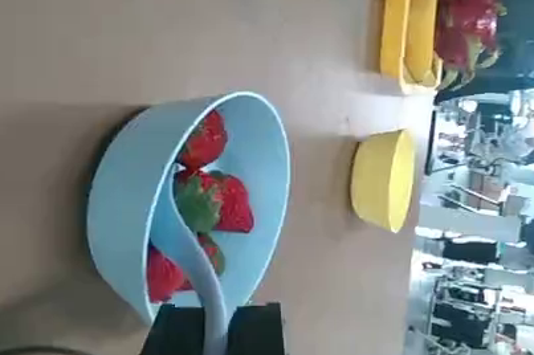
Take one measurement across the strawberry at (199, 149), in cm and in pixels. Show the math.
Real size ≈ 2.8 cm
Edges: (186, 166), (223, 123)
Apparent size = √((223 - 186)² + (166 - 123)²) = 57 px
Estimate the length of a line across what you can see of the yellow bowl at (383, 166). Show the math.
Real size ≈ 10.0 cm
Edges: (375, 224), (389, 133)
Apparent size = √((389 - 375)² + (224 - 133)²) = 92 px
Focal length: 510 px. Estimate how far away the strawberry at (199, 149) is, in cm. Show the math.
Distance = focal length · real size / apparent size = 510 · 2.8 / 57 = 25.1 cm
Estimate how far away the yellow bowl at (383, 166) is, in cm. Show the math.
Distance = focal length · real size / apparent size = 510 · 10.0 / 92 = 55.4 cm
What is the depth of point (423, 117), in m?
0.877
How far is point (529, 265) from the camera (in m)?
2.542
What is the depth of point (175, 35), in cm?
26.8
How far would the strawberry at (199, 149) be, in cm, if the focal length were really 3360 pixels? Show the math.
Distance = focal length · real size / apparent size = 3360 · 2.8 / 57 = 165.1 cm
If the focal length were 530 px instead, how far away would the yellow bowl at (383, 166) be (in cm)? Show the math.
Distance = focal length · real size / apparent size = 530 · 10.0 / 92 = 57.6 cm
